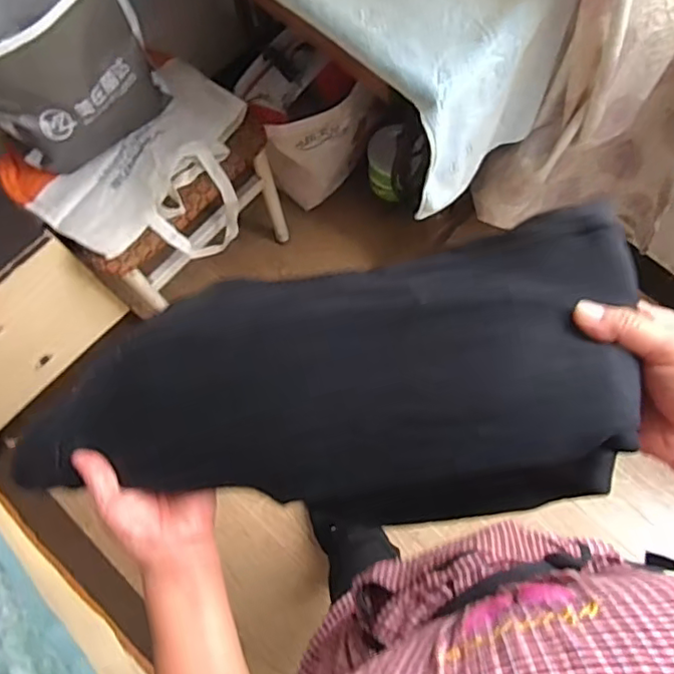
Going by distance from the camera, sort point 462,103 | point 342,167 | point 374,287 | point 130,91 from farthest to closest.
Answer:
point 342,167
point 130,91
point 462,103
point 374,287

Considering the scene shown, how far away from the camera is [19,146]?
113.5 cm

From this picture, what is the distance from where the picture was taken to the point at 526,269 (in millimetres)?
373

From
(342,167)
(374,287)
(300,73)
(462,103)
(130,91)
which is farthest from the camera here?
(342,167)

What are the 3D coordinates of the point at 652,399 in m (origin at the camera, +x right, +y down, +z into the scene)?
(0.187, 0.037, 0.338)

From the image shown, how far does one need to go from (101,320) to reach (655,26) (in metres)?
1.177

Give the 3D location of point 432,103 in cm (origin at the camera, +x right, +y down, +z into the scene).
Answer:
(12.1, -28.8, 76.0)

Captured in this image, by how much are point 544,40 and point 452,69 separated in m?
0.190

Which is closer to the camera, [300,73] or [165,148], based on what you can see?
[165,148]

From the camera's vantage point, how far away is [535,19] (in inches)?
31.59

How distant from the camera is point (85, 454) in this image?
1.565 feet

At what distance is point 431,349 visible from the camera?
379mm

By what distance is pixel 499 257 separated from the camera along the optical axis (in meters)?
0.393

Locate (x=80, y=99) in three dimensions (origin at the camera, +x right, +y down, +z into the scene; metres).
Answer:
(-0.415, -0.382, 1.026)

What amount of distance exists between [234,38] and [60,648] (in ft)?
4.547

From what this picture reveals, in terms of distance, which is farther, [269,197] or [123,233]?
[269,197]

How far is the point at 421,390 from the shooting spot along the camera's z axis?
14.83 inches

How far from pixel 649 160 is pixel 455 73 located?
0.576 m

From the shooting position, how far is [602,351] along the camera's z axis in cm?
33.1

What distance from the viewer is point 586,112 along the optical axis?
988 mm

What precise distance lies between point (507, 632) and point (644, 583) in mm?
80

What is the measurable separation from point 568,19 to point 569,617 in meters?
0.847
